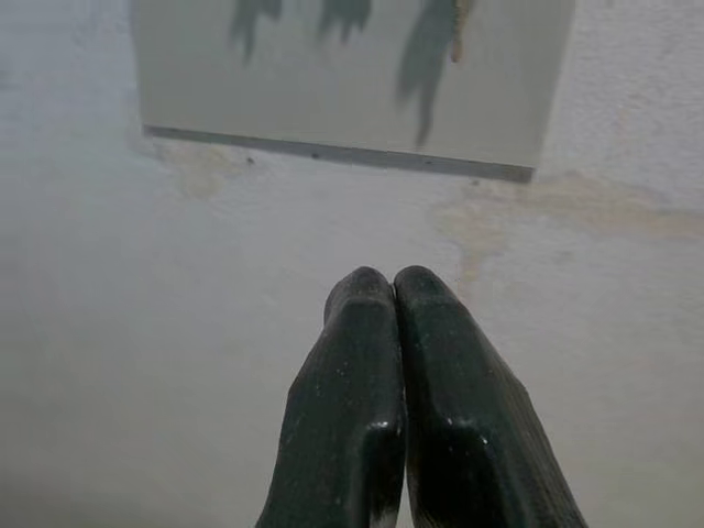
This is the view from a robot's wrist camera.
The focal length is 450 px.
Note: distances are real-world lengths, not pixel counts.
### Let me check the distance from the point at <39, 125> to the point at <92, 25>.
Approximately 11.4 centimetres.

### Which is closest to the camera between the point at <506, 179> and the point at <595, 64>?
It looks like the point at <595, 64> is nearer.

### which of the point at <39, 125> and the point at <92, 25> does the camera see from farther away
The point at <39, 125> sits farther back.

### In terms of depth, which comes first from the camera: the point at <143, 97> or the point at <469, 31>?
The point at <469, 31> sits closer.

### Is the point at <163, 242> more distant from the camera than 30 centimetres? Return a boolean.
True

